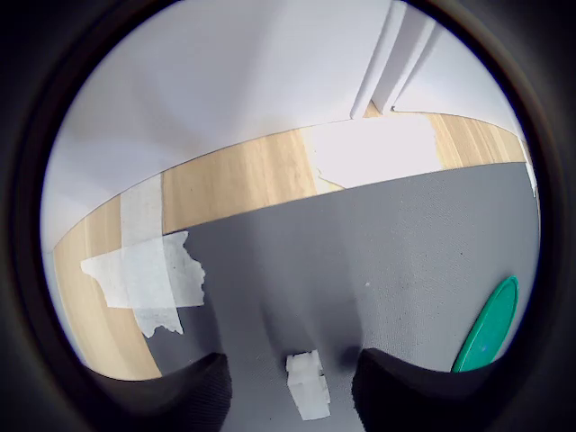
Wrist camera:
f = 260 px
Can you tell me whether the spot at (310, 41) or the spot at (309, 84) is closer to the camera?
The spot at (310, 41).
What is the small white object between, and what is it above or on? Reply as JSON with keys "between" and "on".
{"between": "two dark gripper fingers", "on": "dark grey mat"}
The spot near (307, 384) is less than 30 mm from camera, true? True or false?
False.
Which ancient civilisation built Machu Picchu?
The Inca civilisation built Machu Picchu in the 15th century.
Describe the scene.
A round wide-angle view shows a dark grey mat on a light wooden surface, with white tape across its edge. A small white object sits between two dark gripper fingers at the bottom, and a green object lies on the right. A white wall is in the background.
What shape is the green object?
Round and flat, like a disc
